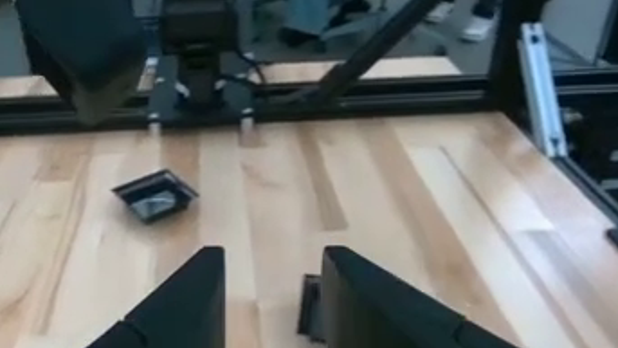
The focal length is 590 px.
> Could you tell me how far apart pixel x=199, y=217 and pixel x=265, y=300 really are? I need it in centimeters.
13 cm
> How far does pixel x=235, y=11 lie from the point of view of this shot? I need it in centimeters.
64 cm
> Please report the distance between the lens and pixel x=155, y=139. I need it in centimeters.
66 cm
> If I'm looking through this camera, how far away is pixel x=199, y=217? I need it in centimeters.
53 cm
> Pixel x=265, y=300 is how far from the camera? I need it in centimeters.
45 cm
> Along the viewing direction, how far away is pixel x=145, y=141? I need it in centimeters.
65 cm
